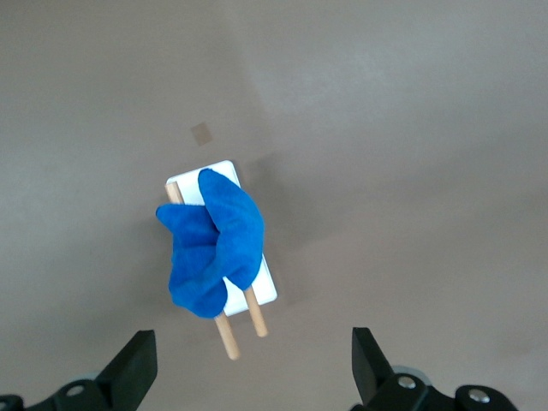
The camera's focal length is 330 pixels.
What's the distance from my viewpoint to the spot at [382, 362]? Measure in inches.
4.6 in
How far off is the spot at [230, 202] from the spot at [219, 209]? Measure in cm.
2.0 cm
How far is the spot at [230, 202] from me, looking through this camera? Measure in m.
0.384 m
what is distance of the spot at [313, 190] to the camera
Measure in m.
0.532 m
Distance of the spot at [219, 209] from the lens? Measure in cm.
37.0 cm
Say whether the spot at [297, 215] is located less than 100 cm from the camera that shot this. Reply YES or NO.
YES
